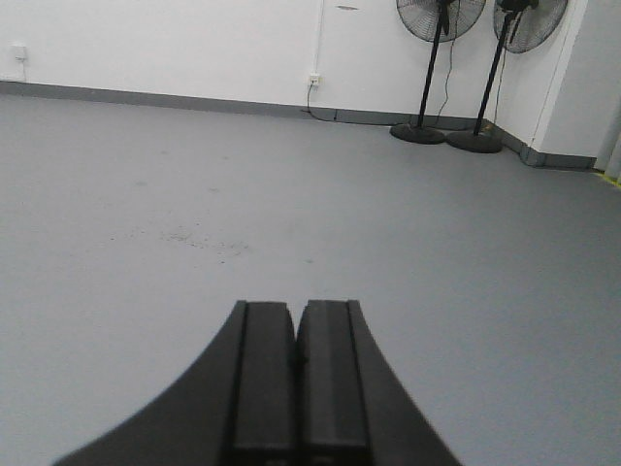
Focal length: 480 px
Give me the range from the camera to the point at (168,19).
Roughly 328.1 cm.
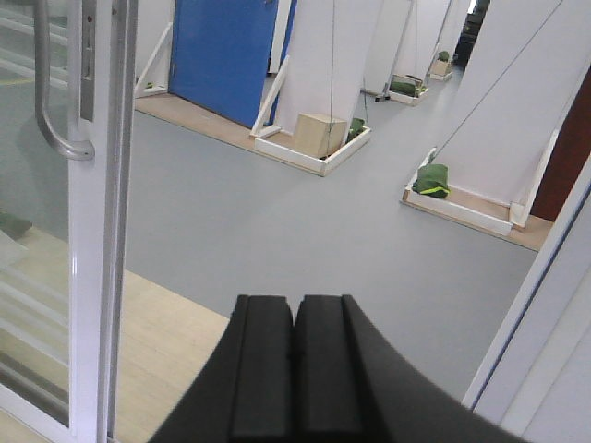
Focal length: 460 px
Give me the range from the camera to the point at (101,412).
Roughly 96.1 cm.
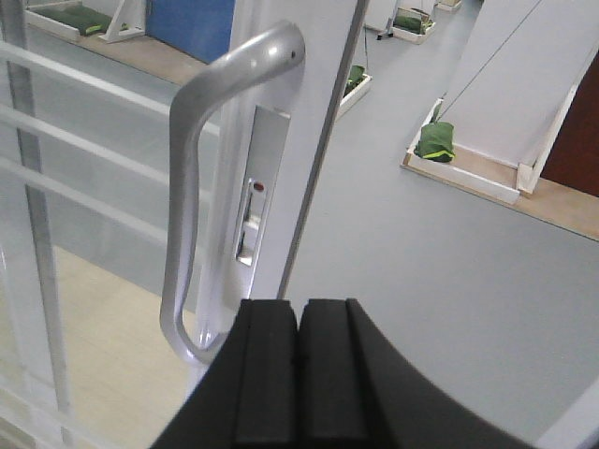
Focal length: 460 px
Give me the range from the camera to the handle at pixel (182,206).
Roughly 33.2 cm.
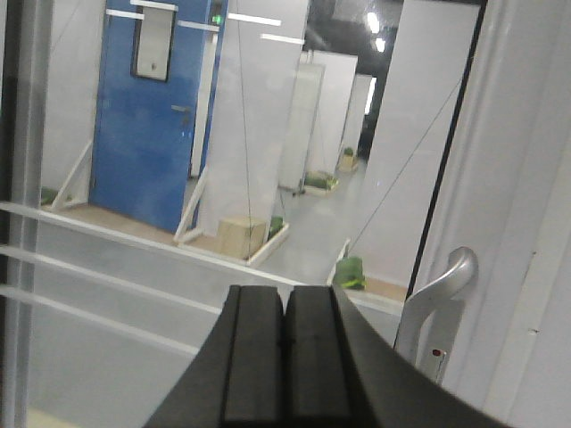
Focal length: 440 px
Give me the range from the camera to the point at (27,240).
Roughly 66.0 cm.
